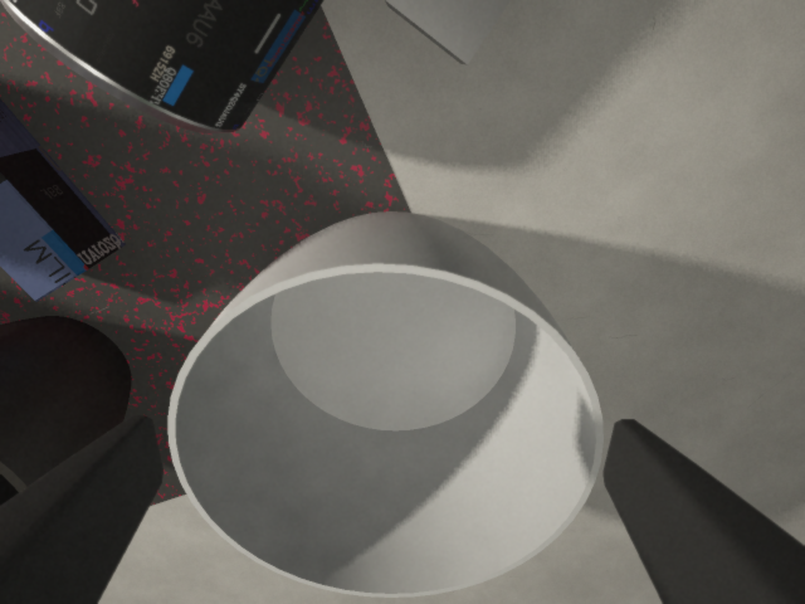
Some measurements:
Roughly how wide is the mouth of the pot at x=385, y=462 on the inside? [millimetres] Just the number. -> 133
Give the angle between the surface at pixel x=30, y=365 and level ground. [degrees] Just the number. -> 82
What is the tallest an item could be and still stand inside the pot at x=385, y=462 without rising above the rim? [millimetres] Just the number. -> 80
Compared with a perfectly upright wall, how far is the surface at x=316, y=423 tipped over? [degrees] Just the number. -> 12
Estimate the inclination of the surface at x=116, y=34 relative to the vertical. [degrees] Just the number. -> 75
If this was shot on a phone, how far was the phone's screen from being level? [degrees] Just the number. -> 26
